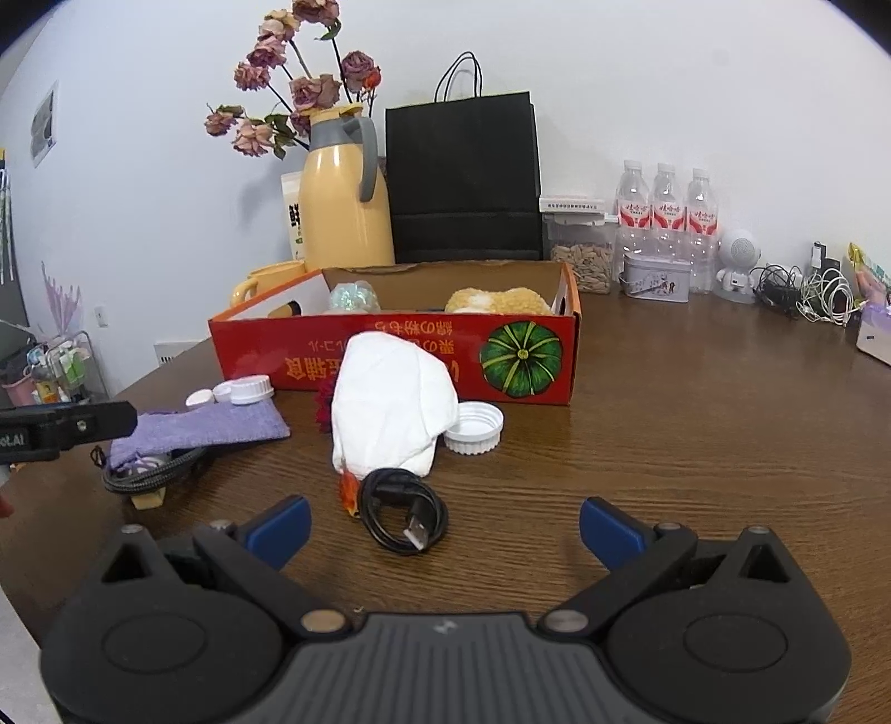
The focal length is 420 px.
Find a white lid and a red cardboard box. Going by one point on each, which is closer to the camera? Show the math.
White lid: at (474, 427), depth ≈ 25.7 cm
Red cardboard box: at (469, 336), depth ≈ 29.1 cm
Depths: 25.7 < 29.1
Closer: white lid
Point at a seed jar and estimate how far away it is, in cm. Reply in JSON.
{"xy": [582, 256], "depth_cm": 58.5}
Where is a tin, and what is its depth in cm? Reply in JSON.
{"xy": [655, 284], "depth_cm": 56.2}
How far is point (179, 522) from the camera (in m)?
0.21
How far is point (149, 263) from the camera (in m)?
1.00
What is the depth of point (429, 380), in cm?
27.0
